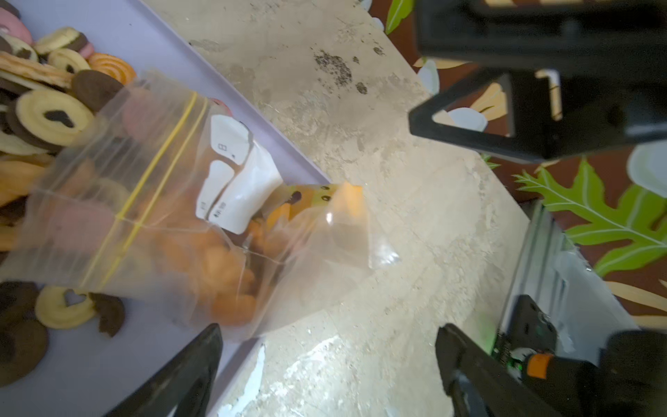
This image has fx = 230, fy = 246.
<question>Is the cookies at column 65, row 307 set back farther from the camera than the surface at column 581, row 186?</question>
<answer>No.</answer>
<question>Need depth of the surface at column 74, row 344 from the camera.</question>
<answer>13.5 centimetres.</answer>
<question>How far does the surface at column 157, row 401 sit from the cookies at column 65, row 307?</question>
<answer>13.4 centimetres.</answer>
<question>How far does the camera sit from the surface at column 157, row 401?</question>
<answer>6.0 centimetres.</answer>
